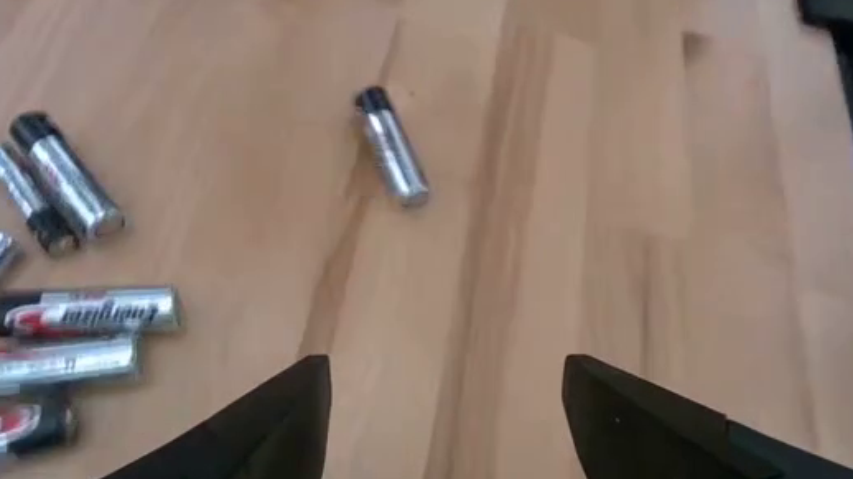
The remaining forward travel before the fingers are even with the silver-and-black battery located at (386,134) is 0.117 m.
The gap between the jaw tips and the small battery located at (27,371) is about 0.122 m.
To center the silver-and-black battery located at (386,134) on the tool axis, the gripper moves 0.018 m left and 0.041 m up.
